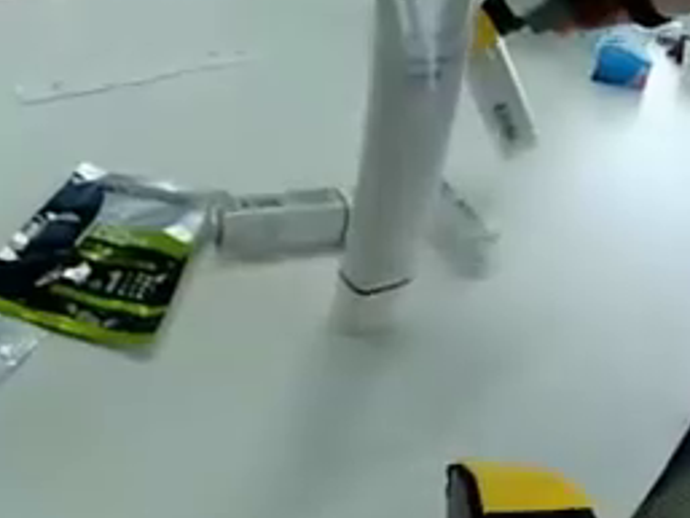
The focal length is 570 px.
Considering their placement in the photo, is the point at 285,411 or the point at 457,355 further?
the point at 457,355

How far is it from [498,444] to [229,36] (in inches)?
25.05

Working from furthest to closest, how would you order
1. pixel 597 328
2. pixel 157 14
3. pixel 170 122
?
pixel 157 14, pixel 170 122, pixel 597 328

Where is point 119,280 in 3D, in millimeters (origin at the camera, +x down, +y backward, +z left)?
(13, -303, 126)

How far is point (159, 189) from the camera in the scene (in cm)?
38.5

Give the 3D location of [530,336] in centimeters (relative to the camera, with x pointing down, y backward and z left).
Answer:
(4.7, -33.5, -11.6)

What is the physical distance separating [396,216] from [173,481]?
0.504 feet

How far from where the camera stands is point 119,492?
20.9 cm

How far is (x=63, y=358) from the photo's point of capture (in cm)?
25.7

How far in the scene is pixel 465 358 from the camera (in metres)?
0.311

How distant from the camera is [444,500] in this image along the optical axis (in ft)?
0.781

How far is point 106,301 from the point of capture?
0.289 metres

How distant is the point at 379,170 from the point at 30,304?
19.8cm

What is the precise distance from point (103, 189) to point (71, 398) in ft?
0.592

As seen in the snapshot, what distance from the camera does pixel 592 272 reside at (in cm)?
40.1

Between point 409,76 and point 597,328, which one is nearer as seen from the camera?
point 409,76

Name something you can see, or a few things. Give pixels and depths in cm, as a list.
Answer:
- round white desk (183,457): 23.0 cm
- tall white tube (396,135): 24.0 cm

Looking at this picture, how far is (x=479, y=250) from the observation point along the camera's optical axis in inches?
15.30
